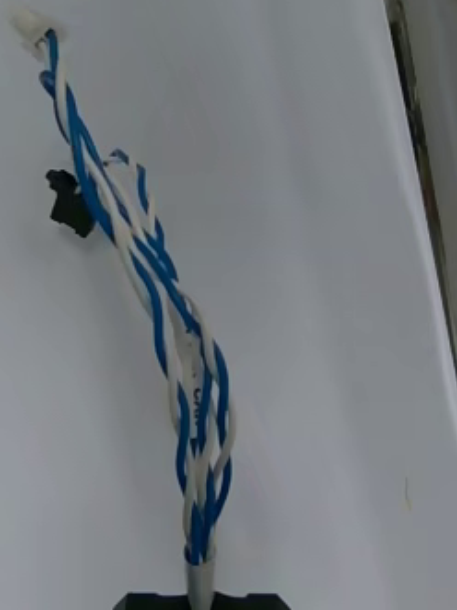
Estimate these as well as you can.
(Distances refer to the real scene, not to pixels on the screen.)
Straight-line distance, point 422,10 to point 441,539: 4.5 inches.
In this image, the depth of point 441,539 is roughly 6.6 inches.
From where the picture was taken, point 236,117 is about 5.9 inches away.
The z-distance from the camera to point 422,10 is 5.6 inches.
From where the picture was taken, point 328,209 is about 6.0 inches away.
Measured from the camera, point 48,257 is 6.1 inches away.
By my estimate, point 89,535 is 6.5 inches from the camera.
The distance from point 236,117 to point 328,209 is 1.1 inches.
